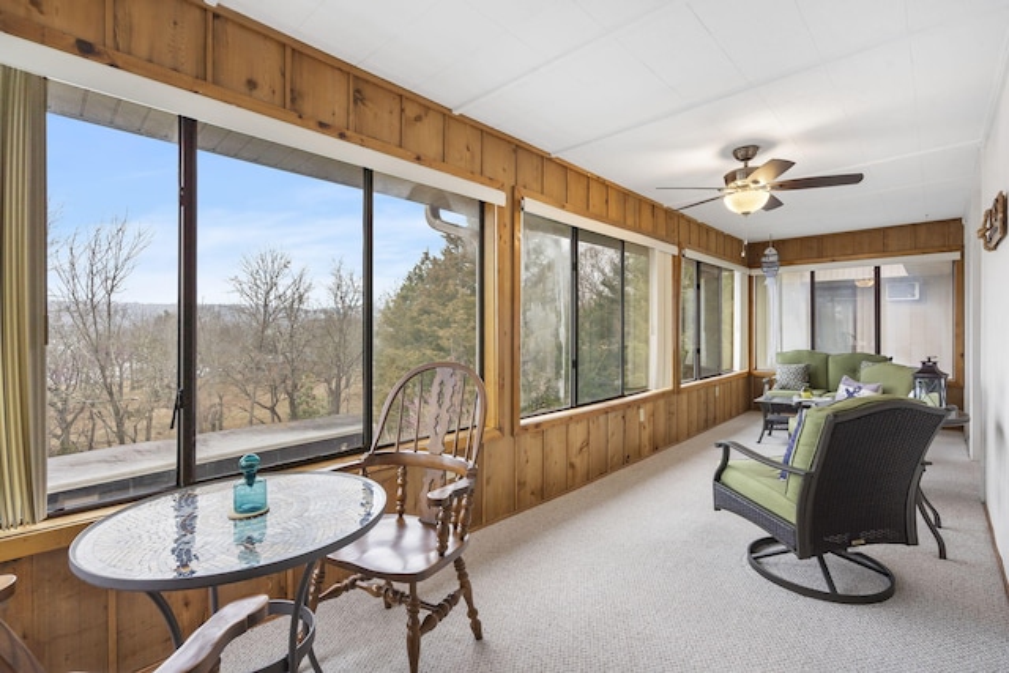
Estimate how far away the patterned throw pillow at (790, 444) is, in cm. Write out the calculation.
Edges: (803, 408), (780, 478)
Real span ≈ 36.0 cm
Span in pixels = sqrt((803 - 780)^2 + (478 - 408)^2) = 74 px
Focal length ≈ 500 px
Depth = focal length * real span / span in pixels = 500 * 36.0 / 74 = 243.2 cm
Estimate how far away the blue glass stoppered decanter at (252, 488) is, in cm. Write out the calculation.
Edges: (250, 453), (250, 516)
Real span ≈ 19.9 cm
Span in pixels = 516 - 453 = 63 px
Depth = focal length * real span / span in pixels = 500 * 19.9 / 63 = 157.9 cm
